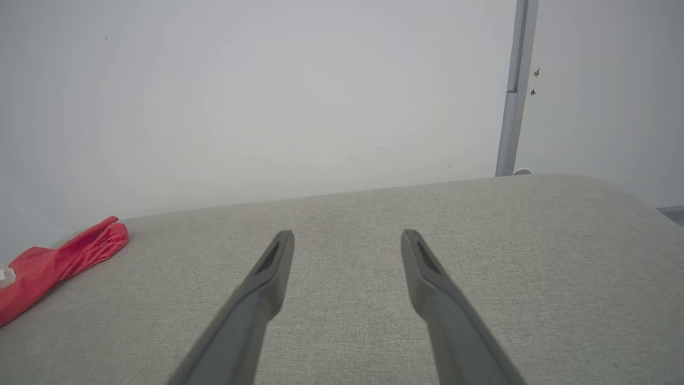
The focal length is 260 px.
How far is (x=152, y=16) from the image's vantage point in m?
0.494

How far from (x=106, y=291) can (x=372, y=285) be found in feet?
1.166

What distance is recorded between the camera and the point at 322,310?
25.8 cm

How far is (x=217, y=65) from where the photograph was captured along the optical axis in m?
0.533

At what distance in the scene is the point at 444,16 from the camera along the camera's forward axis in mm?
472

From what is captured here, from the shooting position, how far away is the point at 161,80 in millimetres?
551

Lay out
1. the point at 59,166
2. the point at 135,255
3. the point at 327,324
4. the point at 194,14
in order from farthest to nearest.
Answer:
the point at 59,166
the point at 194,14
the point at 135,255
the point at 327,324

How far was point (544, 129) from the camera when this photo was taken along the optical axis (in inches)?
23.98

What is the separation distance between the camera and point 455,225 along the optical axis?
1.115 ft

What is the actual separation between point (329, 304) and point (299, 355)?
54 mm

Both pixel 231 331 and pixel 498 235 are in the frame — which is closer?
pixel 231 331

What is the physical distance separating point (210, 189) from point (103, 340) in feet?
1.494

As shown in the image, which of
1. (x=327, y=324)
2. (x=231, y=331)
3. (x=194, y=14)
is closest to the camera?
(x=231, y=331)

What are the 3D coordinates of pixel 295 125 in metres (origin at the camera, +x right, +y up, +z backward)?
(-0.107, 0.194, -0.587)

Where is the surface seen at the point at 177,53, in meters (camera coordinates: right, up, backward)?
(-0.336, 0.323, -0.525)

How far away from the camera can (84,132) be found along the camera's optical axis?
2.034 feet

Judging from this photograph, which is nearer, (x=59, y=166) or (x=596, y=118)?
(x=596, y=118)

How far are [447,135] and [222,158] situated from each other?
52.2cm

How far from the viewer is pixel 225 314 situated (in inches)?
2.72

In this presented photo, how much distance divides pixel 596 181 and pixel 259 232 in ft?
1.741

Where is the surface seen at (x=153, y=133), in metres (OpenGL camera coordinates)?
(-0.445, 0.186, -0.611)

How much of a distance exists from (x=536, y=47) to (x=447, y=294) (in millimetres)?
679

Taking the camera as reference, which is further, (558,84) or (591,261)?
(558,84)
